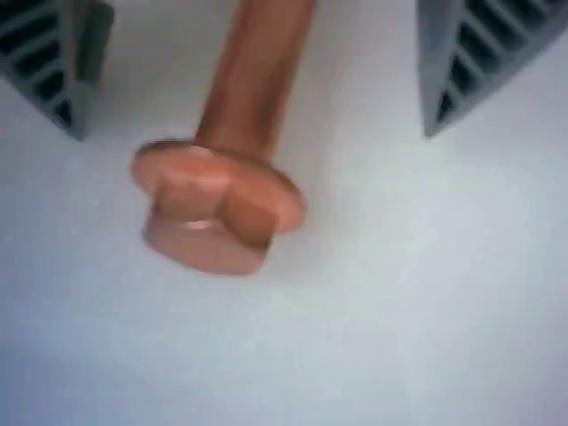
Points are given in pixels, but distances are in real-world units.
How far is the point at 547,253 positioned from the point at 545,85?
4.4 cm

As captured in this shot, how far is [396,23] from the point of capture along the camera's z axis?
0.287ft

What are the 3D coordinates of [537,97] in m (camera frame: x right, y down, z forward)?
(0.059, -0.025, 0.091)

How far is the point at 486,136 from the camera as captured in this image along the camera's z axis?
9.5cm

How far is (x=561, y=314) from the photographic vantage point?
0.11 metres

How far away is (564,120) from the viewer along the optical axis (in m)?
0.09

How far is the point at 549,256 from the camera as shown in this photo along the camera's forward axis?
0.347 ft

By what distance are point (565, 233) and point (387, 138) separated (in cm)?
5.2

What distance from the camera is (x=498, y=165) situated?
9.7 cm

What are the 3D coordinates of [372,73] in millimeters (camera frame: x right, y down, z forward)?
(22, -31, 92)

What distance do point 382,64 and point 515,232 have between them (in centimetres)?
5.5

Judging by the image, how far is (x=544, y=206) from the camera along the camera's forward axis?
10.0 cm

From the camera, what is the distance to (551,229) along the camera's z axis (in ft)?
0.34

